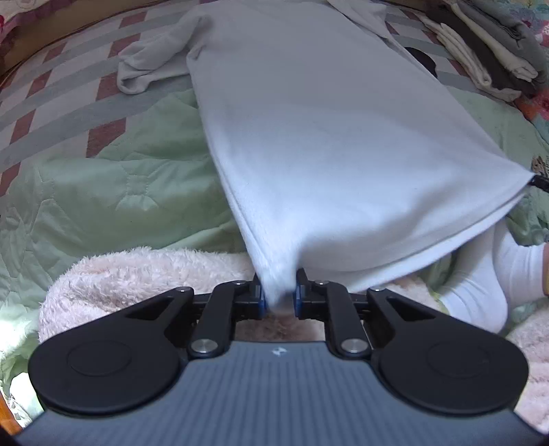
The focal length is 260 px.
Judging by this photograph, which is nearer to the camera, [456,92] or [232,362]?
[232,362]

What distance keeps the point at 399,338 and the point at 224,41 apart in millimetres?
449

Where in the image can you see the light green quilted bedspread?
(103,178)

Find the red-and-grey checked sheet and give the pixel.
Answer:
(51,69)

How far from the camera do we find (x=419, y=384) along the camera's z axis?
0.142 feet

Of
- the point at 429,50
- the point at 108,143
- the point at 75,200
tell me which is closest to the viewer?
the point at 75,200

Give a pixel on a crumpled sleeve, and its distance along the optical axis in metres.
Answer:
(151, 69), 0.338 metres

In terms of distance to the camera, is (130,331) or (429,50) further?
(429,50)

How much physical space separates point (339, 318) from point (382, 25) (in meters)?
0.649

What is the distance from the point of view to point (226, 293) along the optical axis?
91 millimetres

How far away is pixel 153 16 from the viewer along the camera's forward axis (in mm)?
408

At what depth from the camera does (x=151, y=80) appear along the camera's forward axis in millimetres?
333

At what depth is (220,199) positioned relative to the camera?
0.839 ft

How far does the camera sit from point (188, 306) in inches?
3.35

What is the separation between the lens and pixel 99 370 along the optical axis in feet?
0.144

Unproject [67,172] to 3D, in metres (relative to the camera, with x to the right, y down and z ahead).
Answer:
(-0.244, -0.048, 0.220)

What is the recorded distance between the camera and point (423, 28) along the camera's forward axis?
1.746 feet

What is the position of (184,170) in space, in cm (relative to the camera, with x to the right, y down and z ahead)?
(-10.0, -4.6, 25.9)

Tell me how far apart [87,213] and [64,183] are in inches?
1.93

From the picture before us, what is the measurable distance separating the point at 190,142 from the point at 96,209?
0.434 ft

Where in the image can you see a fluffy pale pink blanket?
[120, 278]
